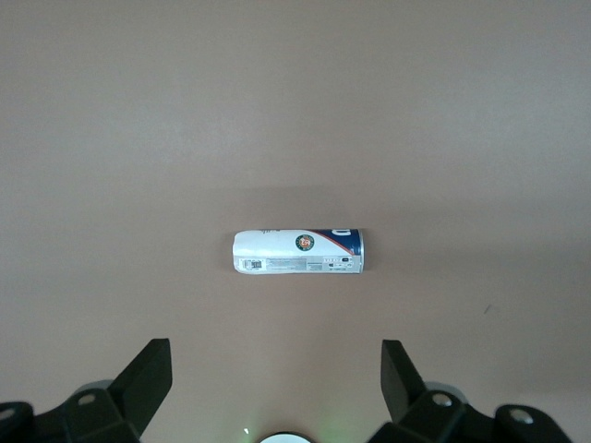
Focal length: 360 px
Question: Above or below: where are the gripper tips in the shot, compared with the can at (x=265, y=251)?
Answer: below

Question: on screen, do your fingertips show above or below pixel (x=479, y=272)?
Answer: below

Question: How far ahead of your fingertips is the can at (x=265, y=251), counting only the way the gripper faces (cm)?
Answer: 40.8 centimeters

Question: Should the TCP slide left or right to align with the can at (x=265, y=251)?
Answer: left

